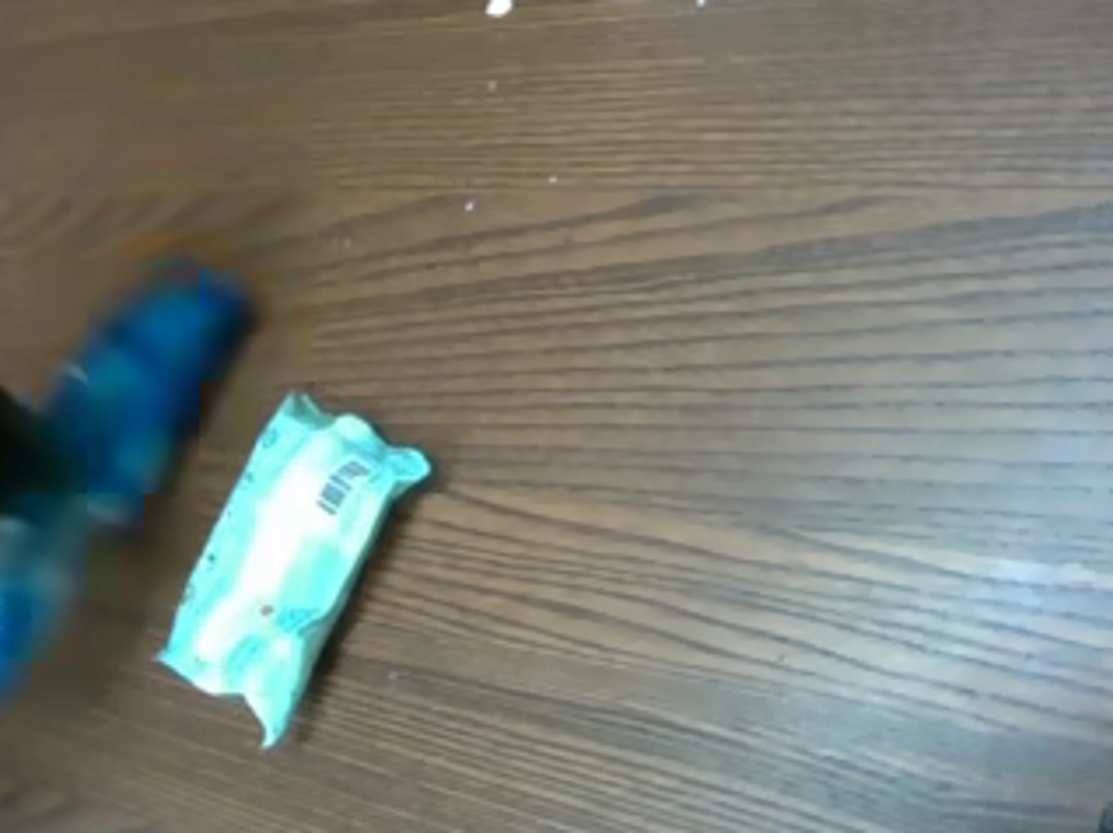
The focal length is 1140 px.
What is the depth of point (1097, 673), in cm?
34.4
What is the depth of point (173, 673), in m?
0.499
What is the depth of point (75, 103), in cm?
59.2
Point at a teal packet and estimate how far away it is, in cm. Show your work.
Position in the image: (320, 484)
Edge pixels: (210, 695), (364, 420)
Size in pixels = √((364 - 210)² + (695 - 420)²) = 315 px
Physical size ≈ 12.5 cm
Distance from the camera = focal length · physical size / size in pixels = 1140 · 12.5 / 315 = 45.2 cm
